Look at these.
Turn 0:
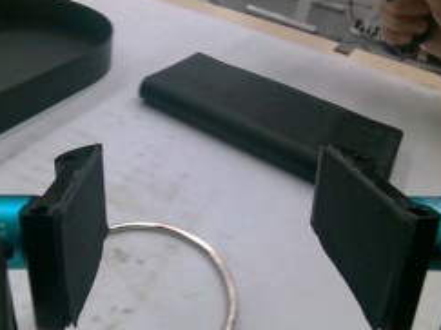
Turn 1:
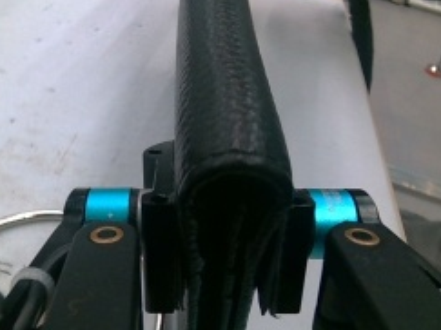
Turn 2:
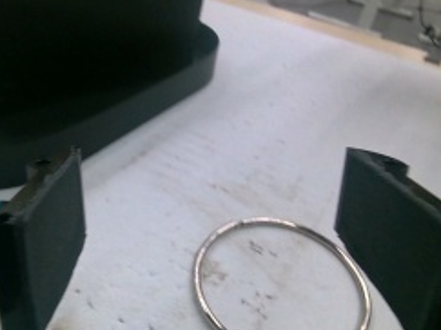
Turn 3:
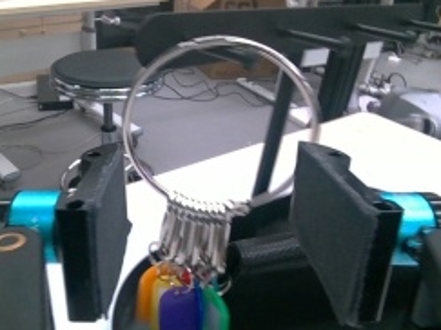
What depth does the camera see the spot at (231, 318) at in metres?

~0.249 meters

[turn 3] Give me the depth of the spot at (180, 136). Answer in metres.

~1.888 meters

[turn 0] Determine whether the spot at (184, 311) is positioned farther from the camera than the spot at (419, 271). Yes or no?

yes

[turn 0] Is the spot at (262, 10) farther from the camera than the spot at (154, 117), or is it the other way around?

the spot at (262, 10)

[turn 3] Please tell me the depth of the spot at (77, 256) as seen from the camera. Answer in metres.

~0.078 meters

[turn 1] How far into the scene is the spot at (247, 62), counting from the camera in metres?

~0.091 meters

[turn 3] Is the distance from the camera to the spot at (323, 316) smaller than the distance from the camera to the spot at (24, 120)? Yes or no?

yes

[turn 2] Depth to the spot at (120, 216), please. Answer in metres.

~0.218 meters

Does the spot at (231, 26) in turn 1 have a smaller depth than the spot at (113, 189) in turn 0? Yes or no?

yes

